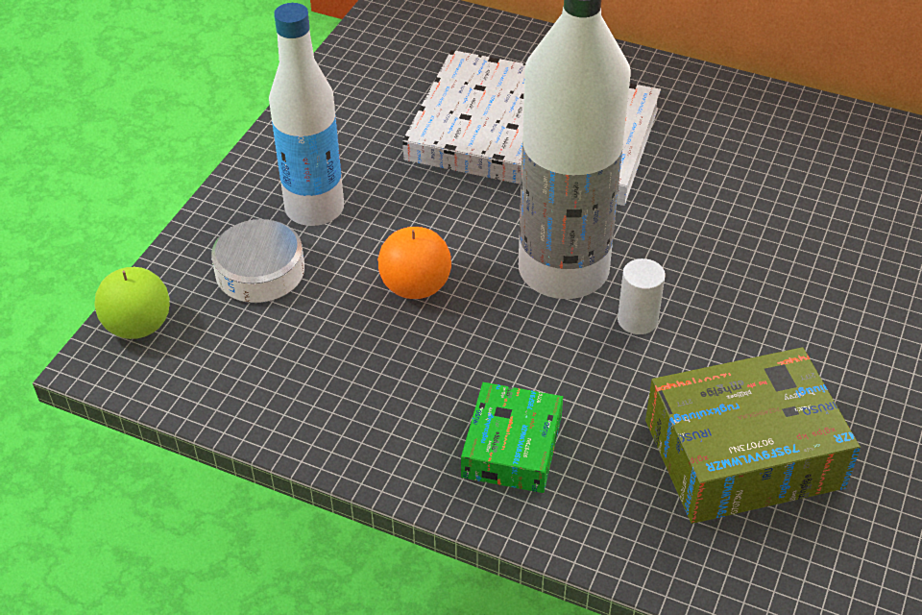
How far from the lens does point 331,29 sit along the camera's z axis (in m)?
2.568

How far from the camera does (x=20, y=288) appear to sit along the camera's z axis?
210.3 centimetres

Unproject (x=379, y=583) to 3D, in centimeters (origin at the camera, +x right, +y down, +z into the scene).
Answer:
(-10.6, 36.2, 173.6)

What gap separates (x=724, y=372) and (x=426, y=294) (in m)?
0.285

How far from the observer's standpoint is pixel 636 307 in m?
1.188

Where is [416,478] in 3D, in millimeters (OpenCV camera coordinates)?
(-37, 143, 1108)

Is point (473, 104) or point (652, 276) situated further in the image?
point (473, 104)

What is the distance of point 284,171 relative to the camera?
1.275 m

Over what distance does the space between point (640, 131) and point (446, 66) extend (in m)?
0.230

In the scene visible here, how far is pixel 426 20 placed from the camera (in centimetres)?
154.9

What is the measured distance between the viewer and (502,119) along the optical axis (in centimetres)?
138.4

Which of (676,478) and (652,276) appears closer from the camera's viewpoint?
(676,478)

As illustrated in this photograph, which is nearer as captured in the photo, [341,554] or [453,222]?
[453,222]

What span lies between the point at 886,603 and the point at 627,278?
34.9 cm

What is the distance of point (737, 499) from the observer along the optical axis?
41.91 inches

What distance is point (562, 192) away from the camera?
1148 millimetres

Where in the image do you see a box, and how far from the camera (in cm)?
(750, 434), 106.4 cm

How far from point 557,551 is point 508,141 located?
474 mm
